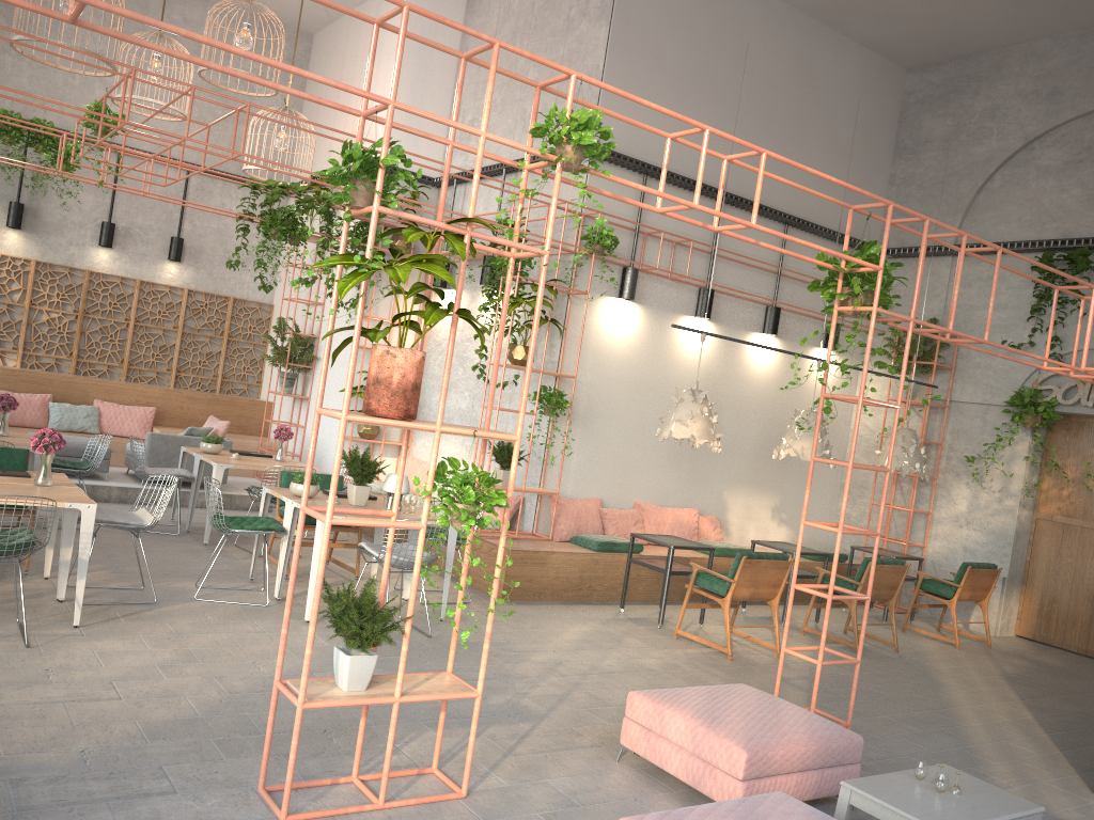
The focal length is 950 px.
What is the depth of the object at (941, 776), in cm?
441.0
